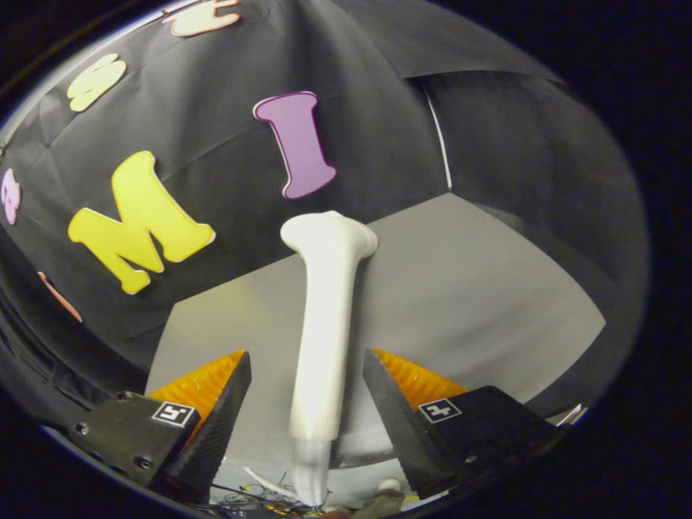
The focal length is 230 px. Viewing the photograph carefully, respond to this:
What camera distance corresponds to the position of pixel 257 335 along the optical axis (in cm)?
22.9

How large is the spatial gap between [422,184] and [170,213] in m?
0.646

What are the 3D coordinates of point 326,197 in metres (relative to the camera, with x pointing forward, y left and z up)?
(0.581, 0.046, 0.183)

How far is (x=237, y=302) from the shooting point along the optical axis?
291 millimetres

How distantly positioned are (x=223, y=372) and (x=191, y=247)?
48.4 centimetres

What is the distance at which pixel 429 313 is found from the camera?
0.642ft

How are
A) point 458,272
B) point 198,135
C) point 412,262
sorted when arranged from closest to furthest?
point 458,272 < point 412,262 < point 198,135

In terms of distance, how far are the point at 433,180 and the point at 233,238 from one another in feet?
1.846

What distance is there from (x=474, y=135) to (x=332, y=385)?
565 millimetres

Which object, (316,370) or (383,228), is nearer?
(316,370)

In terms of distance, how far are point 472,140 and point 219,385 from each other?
0.610 metres

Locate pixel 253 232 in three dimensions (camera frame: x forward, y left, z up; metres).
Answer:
(0.538, 0.226, 0.078)

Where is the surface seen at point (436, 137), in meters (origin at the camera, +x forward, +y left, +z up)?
(0.489, -0.251, 0.359)

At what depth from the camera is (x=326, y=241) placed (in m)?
0.230

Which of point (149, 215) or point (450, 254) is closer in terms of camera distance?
point (450, 254)

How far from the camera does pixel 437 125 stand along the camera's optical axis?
458 mm

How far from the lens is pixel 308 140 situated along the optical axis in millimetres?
468

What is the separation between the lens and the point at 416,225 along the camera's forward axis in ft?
1.067

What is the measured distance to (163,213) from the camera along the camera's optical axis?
387mm

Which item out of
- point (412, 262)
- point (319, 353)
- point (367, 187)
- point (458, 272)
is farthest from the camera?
point (367, 187)

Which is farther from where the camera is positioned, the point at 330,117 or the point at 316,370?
the point at 330,117

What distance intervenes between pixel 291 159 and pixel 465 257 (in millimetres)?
439

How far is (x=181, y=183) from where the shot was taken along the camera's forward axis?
1.256ft
